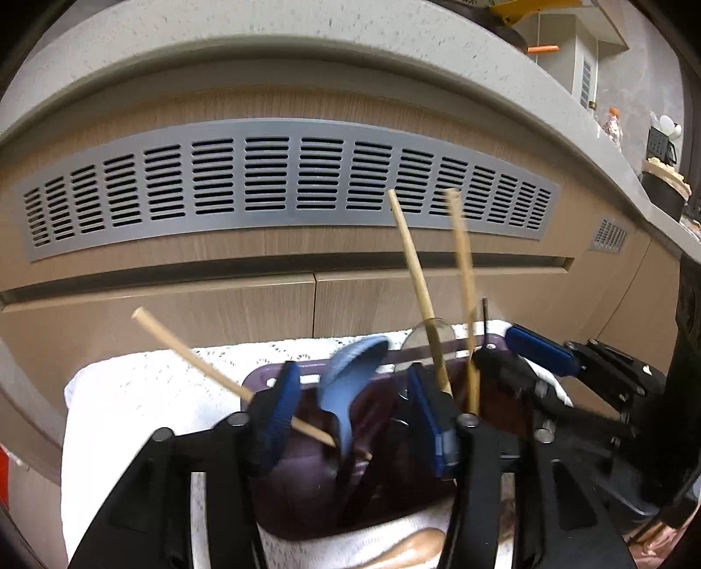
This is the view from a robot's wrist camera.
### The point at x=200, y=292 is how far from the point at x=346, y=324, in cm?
14.9 cm

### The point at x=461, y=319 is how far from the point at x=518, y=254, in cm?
12.1 cm

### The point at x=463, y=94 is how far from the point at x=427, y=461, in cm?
24.4 cm

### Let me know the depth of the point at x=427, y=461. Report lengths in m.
0.072 m

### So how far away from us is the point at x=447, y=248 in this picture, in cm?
25.8 cm

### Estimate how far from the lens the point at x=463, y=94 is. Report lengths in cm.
16.0 cm

